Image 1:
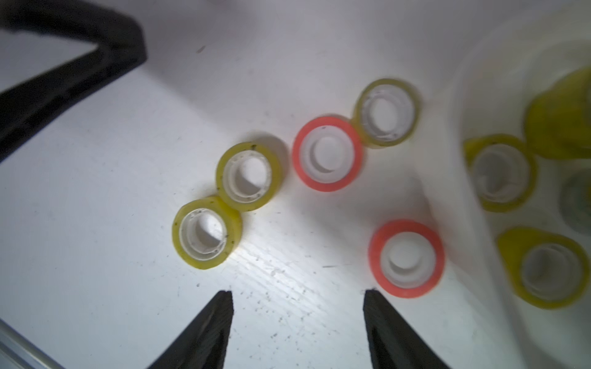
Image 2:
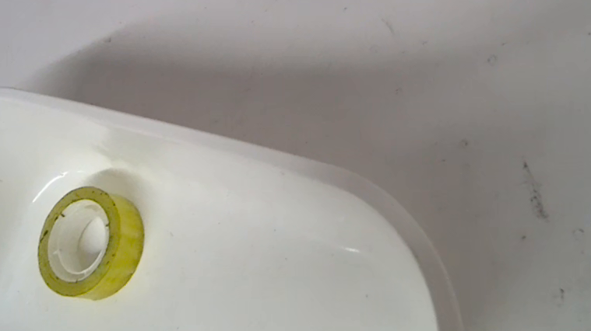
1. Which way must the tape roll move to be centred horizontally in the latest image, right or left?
right
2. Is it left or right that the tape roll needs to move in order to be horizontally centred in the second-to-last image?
right
